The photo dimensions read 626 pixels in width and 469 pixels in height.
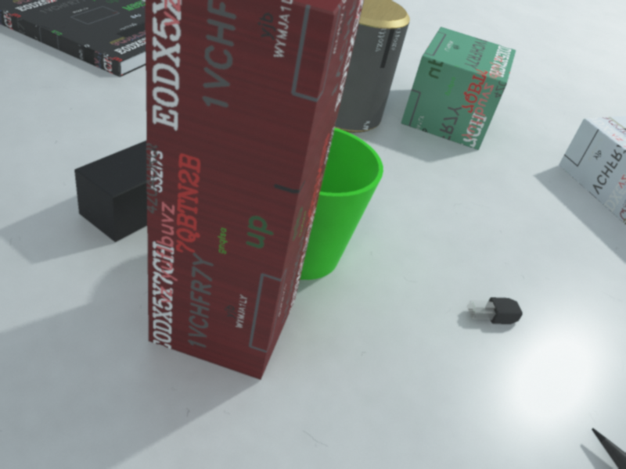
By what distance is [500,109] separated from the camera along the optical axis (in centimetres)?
65.9

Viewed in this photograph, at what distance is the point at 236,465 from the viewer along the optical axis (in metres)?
0.292

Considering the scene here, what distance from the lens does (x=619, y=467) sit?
1.059 ft

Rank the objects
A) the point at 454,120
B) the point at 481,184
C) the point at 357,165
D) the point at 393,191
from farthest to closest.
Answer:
the point at 454,120 → the point at 481,184 → the point at 393,191 → the point at 357,165

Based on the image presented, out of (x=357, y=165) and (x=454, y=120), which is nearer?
(x=357, y=165)

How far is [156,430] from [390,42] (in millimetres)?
368

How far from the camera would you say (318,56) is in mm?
207

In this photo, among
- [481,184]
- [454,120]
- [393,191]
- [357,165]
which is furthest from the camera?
[454,120]

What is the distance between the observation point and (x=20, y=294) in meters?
0.348

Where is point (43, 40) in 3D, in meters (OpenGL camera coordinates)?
(-0.270, 0.195, -0.585)

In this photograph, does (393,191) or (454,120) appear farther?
(454,120)

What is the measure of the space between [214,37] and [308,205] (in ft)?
0.347

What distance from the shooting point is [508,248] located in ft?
1.531

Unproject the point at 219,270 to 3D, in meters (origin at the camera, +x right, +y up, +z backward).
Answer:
(-0.046, -0.017, -0.286)

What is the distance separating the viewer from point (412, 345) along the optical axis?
0.373 meters

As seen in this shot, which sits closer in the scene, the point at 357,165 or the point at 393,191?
the point at 357,165

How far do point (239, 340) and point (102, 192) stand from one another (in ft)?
0.457

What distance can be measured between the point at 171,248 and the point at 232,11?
125mm

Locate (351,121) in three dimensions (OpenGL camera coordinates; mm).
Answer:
(36, 106, -549)

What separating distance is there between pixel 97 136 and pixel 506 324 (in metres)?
0.352

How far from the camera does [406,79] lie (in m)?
0.676

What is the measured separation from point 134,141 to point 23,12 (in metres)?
0.234

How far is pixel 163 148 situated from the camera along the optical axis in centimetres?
25.0
